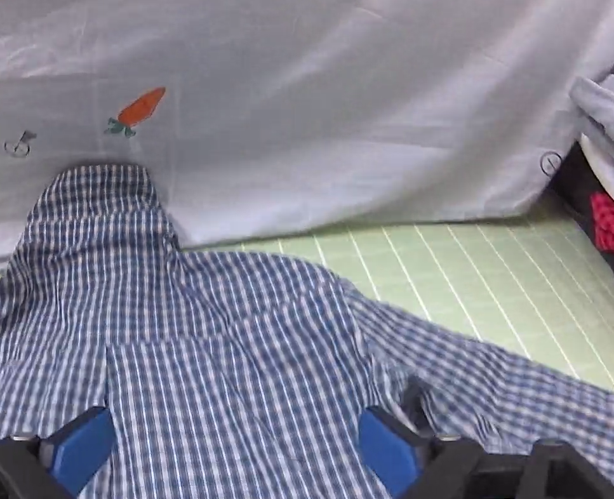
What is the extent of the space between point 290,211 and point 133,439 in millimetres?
282

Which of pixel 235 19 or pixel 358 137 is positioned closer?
pixel 235 19

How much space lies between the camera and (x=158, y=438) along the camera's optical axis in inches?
12.04

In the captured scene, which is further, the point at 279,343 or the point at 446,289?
the point at 446,289

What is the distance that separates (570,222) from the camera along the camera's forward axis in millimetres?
547

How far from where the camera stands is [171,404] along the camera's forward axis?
330mm

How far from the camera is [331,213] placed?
0.50 meters

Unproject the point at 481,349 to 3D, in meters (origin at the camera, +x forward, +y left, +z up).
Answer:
(0.361, -0.144, -0.078)

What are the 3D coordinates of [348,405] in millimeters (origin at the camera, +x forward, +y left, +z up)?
(326, -32, -111)

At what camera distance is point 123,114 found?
0.41 m

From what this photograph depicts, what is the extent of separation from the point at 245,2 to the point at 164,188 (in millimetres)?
221

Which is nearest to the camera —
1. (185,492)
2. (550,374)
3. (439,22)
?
(185,492)

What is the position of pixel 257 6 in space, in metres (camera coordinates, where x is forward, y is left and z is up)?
(0.361, 0.035, 0.206)

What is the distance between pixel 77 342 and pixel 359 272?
27.1cm

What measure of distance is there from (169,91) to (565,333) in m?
0.43

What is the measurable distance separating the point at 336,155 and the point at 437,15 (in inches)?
6.95

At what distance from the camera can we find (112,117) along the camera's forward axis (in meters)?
0.41

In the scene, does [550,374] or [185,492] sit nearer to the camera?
[185,492]

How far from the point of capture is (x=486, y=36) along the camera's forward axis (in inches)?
15.91

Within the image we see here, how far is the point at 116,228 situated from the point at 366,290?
0.26m

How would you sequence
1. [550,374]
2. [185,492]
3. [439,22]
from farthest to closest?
[439,22] > [550,374] > [185,492]

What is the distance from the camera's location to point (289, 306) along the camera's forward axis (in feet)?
1.26

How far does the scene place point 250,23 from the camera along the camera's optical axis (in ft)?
1.22
